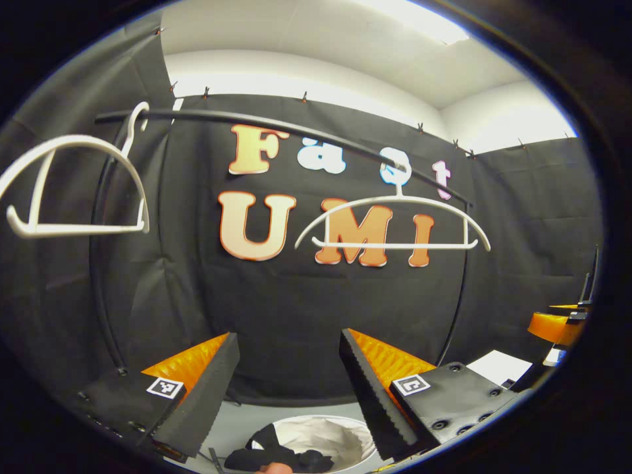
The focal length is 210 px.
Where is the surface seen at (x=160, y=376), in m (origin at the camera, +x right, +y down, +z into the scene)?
(-0.071, 0.077, 0.058)

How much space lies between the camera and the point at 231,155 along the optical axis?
827 mm

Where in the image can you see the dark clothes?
(288,456)

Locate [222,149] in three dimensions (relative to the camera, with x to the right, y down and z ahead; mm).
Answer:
(-411, -459, 818)

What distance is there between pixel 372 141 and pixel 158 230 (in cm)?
111.8

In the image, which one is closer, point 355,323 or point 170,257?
point 170,257

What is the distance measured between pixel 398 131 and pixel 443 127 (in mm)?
352

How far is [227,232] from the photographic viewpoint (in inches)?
32.99

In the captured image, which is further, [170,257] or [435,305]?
[435,305]

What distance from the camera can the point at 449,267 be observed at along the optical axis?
938mm

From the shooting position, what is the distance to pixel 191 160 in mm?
783

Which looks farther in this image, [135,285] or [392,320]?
[392,320]

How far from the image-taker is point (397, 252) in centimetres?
90.9

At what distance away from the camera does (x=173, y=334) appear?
0.68 metres

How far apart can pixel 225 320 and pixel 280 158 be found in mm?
885

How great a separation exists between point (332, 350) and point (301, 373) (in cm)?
23.6

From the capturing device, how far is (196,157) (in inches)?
31.20

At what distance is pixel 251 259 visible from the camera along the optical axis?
0.86 m
